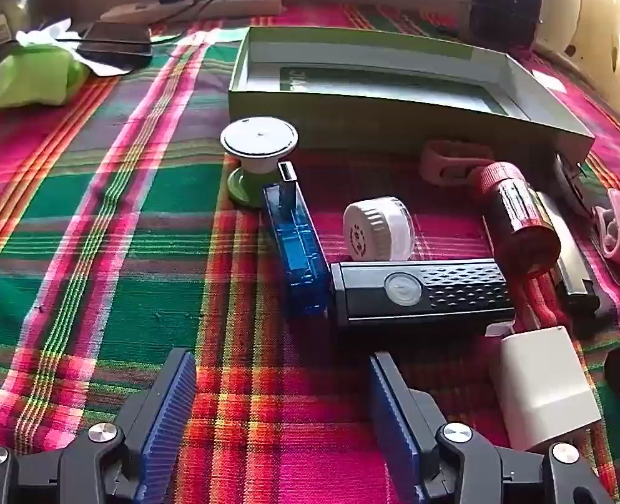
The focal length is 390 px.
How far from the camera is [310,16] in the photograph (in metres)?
0.45

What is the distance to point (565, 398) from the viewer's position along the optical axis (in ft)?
0.33

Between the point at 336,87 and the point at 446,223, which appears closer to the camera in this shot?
the point at 446,223

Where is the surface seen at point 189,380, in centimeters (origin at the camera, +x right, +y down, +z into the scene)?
(-3.6, 3.9, 10.9)

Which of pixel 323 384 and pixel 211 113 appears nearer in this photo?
pixel 323 384

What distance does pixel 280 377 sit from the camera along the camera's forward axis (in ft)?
0.40

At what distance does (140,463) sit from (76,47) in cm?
35.7

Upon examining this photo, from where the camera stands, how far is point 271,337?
0.13 meters

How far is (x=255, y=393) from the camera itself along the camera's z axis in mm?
119

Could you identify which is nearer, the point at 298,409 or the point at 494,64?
the point at 298,409

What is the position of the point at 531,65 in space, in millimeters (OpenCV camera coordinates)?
(316, -260, 431)

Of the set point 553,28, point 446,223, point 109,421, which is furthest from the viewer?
point 553,28

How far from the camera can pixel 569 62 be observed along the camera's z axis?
1.521 feet

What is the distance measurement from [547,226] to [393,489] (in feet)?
0.38

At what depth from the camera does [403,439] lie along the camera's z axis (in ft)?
0.25

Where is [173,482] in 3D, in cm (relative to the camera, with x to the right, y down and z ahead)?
(-3.9, 6.9, 9.5)

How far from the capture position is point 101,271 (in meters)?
0.15

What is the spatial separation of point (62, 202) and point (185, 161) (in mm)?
73

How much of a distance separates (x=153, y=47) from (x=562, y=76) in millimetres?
543

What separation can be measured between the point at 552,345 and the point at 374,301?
68 mm

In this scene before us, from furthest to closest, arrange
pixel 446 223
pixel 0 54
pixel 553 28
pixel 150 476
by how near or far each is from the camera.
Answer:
pixel 553 28
pixel 0 54
pixel 446 223
pixel 150 476

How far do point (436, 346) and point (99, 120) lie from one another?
256 millimetres

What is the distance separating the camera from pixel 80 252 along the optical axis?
15.4 cm
